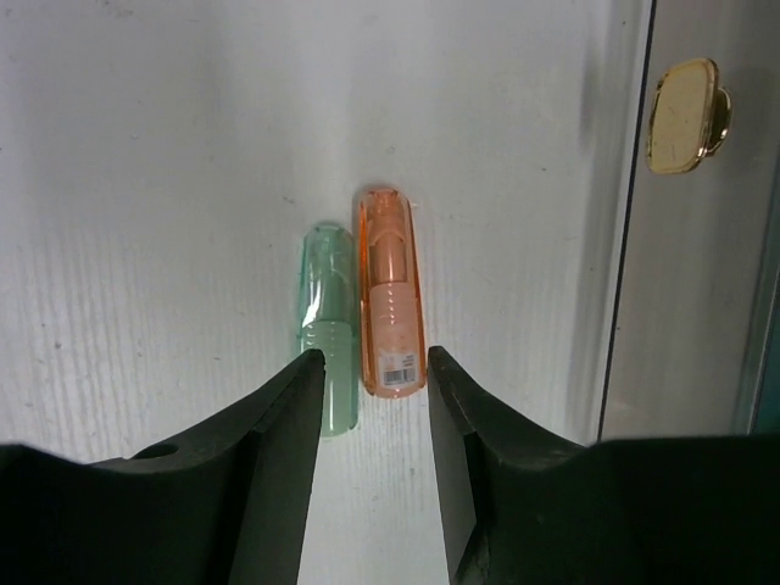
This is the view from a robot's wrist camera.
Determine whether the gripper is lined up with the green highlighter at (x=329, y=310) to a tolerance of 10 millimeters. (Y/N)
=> N.
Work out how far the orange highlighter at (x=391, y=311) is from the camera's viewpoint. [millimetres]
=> Along the camera's viewing axis, the orange highlighter at (x=391, y=311) is 189 millimeters out.
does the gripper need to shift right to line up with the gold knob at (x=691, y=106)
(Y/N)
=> Y.
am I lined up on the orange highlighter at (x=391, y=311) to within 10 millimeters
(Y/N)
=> N.
